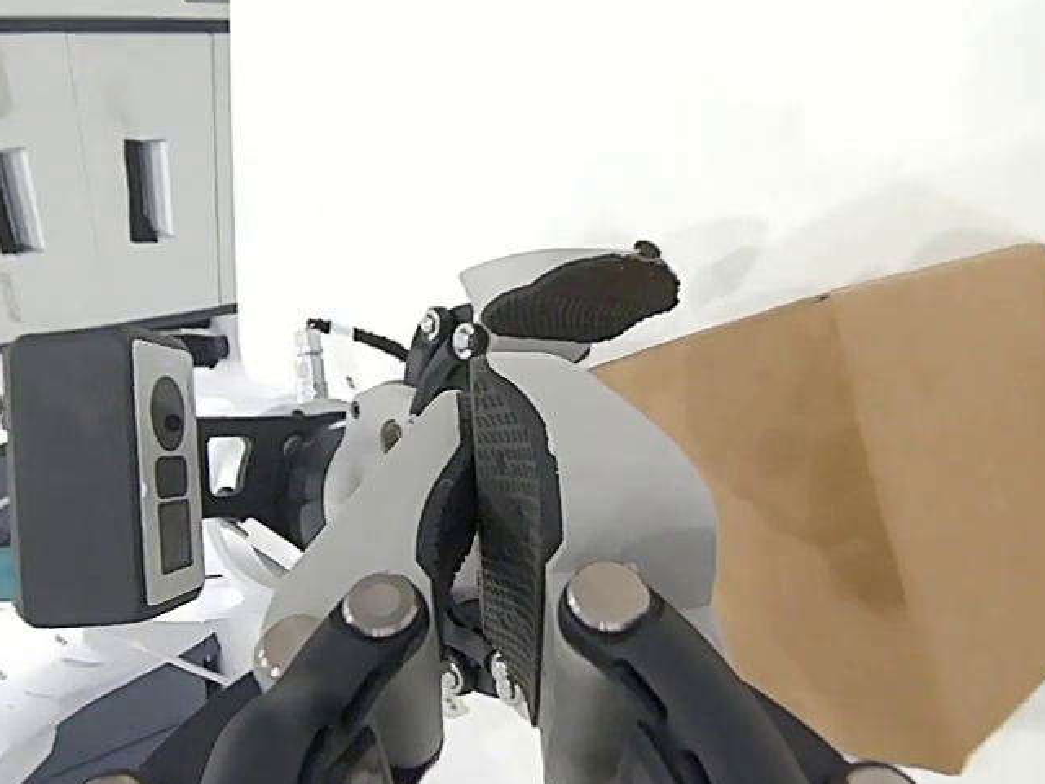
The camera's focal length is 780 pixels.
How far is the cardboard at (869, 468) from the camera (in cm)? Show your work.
Actual size ≈ 8.1 cm
Edge pixels: (819, 297), (958, 769)
Size in pixels = √((958 − 819)² + (769 − 297)²) = 492 px
Distance from the camera = focal length × actual size ÷ size in pixels = 780 × 8.1 ÷ 492 = 12.8 cm
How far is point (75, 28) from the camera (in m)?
0.701
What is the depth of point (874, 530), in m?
0.127
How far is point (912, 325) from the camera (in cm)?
13.4
